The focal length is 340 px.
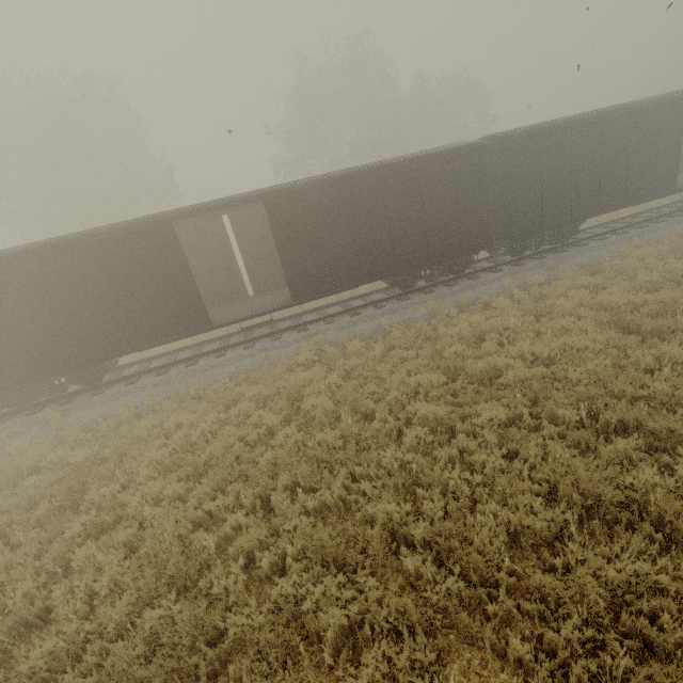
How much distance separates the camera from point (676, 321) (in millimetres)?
8023

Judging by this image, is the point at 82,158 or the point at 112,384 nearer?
the point at 112,384

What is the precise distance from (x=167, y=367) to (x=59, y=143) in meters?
22.0

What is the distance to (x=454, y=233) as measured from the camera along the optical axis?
41.1ft

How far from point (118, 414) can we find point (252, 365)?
4115 mm

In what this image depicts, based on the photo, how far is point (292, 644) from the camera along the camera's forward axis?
3848 mm

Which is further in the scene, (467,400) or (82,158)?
(82,158)

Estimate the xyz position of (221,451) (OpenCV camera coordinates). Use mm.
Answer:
(-2539, 2336, 7223)

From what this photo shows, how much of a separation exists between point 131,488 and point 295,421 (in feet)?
11.7

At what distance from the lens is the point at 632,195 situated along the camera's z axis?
45.7 feet

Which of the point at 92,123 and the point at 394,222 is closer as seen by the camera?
the point at 394,222

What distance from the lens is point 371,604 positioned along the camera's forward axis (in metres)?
3.84

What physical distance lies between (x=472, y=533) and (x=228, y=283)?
41.9 ft

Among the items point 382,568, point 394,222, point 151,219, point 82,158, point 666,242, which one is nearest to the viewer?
point 382,568

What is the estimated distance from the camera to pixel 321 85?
89.2 feet

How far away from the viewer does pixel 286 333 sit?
42.4 feet

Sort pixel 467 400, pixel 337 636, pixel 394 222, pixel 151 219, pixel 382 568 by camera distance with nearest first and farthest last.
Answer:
pixel 337 636, pixel 382 568, pixel 467 400, pixel 151 219, pixel 394 222

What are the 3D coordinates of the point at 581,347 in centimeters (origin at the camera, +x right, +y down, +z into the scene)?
(542, 13, 772)

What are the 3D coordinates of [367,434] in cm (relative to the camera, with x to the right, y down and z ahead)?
(50, 180, 657)

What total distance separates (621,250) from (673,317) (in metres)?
6.13

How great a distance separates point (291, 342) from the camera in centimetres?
1219

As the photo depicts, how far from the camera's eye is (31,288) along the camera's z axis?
9.82m

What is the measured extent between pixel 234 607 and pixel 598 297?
11.7 meters
